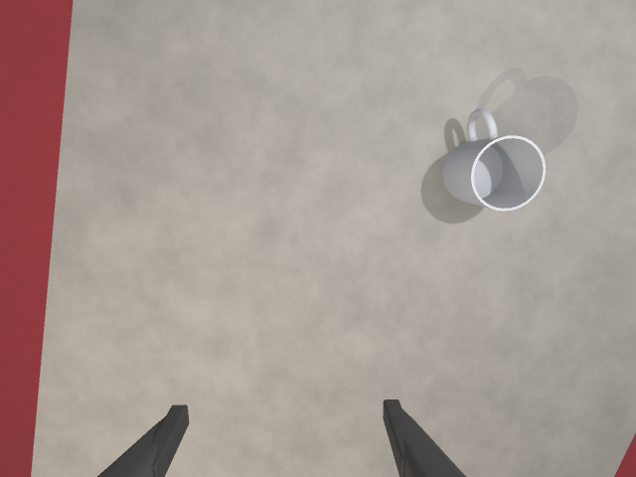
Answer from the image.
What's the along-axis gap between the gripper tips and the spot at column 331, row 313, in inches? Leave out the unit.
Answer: 15.2
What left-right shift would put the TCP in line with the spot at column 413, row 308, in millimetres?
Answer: right by 164
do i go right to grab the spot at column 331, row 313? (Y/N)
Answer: Y
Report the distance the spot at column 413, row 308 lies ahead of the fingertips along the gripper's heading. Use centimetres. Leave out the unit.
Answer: 38.5
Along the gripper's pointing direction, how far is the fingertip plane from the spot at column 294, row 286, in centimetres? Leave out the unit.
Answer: 38.8
